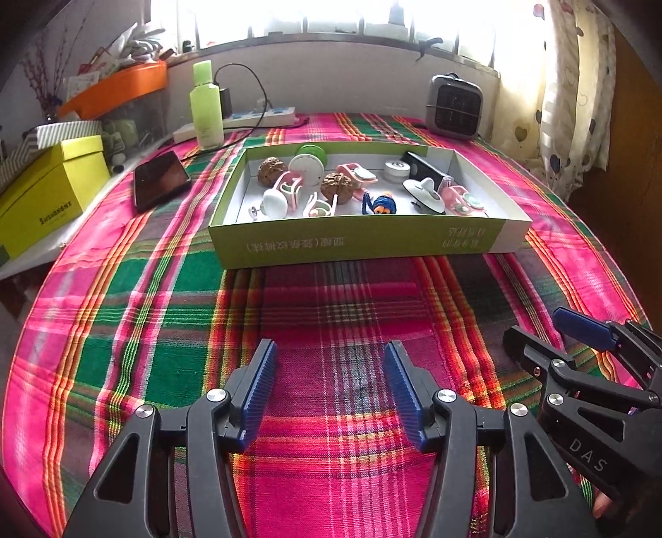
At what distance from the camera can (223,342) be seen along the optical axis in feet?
0.422

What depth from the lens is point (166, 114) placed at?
0.466m

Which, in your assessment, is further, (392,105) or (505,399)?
(392,105)

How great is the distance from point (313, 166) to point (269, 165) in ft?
0.137

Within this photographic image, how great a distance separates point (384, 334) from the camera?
0.135 m

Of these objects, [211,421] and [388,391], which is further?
[388,391]

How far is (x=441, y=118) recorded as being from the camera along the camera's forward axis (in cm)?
39.1

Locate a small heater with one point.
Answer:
(453, 106)

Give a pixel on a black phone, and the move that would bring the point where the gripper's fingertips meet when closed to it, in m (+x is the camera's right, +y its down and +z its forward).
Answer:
(160, 178), offset (-0.218, -0.167, 0.123)

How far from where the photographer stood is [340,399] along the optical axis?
0.364 ft

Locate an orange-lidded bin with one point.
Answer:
[119,89]

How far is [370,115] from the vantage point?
50.1 cm

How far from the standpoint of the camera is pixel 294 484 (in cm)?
8.3

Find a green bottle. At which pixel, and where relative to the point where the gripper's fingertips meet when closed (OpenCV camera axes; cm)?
[206, 106], offset (-19.3, -30.6, 16.1)

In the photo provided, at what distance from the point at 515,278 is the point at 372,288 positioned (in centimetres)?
12.2

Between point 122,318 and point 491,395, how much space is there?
23.7 centimetres

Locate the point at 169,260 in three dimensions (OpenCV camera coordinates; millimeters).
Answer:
(-127, -16, 171)

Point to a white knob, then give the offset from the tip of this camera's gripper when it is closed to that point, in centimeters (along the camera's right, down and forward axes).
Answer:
[275,202], offset (-4.1, -9.3, 5.1)

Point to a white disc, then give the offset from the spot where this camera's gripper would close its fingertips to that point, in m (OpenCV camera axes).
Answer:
[424, 191], offset (0.080, -0.112, 0.068)

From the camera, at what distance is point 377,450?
0.308ft

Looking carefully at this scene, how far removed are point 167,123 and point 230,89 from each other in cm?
19.8

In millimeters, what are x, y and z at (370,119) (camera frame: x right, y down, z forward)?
(85, -353, 471)

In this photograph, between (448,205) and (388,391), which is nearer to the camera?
(388,391)
